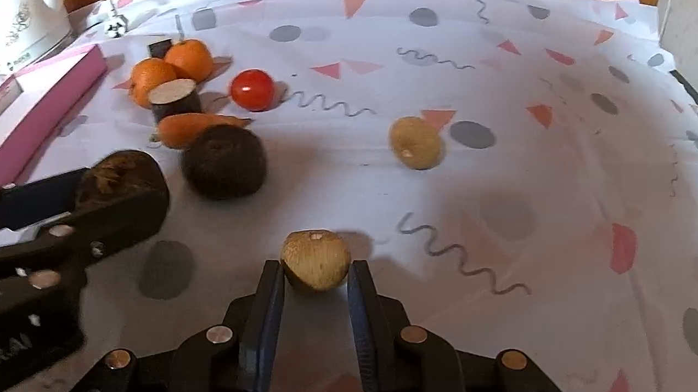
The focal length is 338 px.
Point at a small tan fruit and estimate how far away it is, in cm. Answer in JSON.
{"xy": [315, 259], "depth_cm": 11.9}
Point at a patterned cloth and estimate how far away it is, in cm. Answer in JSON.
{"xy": [513, 104], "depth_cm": 21.2}
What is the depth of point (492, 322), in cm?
11.3
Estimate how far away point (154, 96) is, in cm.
20.0
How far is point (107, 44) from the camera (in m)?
0.314
